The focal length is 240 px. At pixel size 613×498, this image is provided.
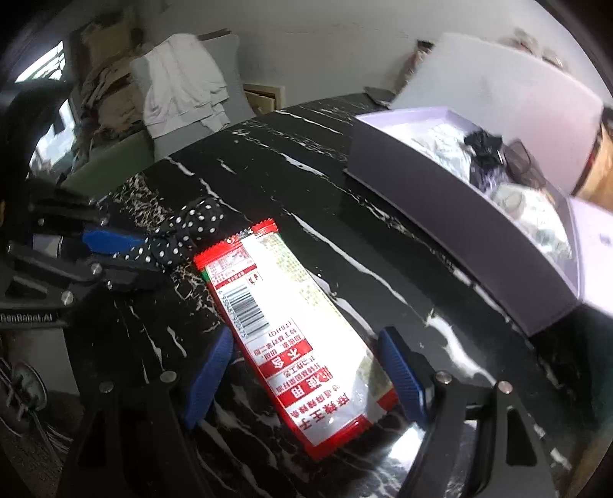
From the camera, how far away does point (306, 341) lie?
4.60 inches

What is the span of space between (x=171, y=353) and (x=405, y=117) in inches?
11.47

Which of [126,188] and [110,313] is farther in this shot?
[126,188]

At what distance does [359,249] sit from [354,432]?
11.5 cm

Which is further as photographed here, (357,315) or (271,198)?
(271,198)

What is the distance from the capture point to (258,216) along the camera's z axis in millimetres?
176

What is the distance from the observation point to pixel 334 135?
264 millimetres

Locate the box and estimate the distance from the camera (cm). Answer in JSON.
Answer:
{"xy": [440, 207], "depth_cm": 14.6}

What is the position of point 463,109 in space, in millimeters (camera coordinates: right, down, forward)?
(248, -243, 245)

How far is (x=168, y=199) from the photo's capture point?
0.626 ft

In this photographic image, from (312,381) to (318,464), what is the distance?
46 mm

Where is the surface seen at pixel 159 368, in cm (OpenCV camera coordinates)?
(-8.4, 6.0, 10.9)

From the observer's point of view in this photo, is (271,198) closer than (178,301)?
No

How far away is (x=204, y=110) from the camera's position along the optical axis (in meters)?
0.681

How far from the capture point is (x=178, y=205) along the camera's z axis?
0.185 m

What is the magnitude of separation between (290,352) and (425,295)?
0.094 metres

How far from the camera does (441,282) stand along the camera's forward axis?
14.5 cm

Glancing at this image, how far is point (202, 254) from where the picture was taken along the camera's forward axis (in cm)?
14.3

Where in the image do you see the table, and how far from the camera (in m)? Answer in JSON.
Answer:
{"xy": [268, 153], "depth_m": 0.233}
